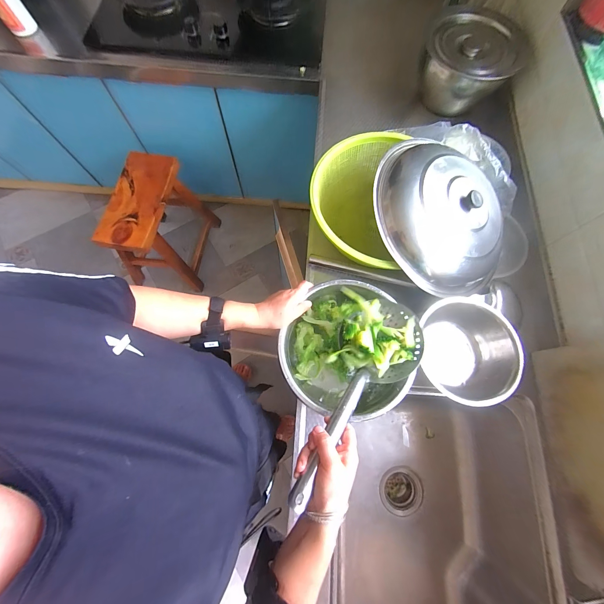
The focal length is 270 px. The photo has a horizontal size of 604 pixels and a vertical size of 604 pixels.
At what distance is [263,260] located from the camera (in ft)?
4.954

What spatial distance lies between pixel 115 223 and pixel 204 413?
105.3 centimetres

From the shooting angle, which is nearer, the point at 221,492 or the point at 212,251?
the point at 221,492

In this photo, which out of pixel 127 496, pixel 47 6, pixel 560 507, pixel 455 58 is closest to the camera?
pixel 127 496

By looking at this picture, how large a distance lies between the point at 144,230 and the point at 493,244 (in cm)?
108.9

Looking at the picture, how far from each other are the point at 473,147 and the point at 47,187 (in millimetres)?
2072

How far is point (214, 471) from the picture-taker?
242 millimetres

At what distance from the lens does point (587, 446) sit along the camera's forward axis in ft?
1.570

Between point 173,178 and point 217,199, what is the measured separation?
0.423m

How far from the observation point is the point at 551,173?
664 millimetres

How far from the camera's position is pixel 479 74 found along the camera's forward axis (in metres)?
0.671

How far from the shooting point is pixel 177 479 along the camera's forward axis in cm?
22.2

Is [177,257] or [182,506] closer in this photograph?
[182,506]

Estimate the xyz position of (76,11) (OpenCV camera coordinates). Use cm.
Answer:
(-84.5, -108.8, 102.3)

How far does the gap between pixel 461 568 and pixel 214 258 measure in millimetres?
1489

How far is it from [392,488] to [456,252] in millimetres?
641

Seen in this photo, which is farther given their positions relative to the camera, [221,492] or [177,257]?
[177,257]

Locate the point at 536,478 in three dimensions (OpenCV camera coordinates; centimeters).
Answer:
(48.3, 36.5, 56.4)

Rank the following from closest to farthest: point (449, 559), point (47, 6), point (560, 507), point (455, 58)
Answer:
point (560, 507) → point (449, 559) → point (455, 58) → point (47, 6)

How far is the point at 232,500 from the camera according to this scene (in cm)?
24.2

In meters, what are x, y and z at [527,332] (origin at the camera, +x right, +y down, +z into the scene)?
(0.503, 0.068, 0.612)

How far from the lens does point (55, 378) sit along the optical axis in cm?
19.5

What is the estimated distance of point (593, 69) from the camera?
0.549 m
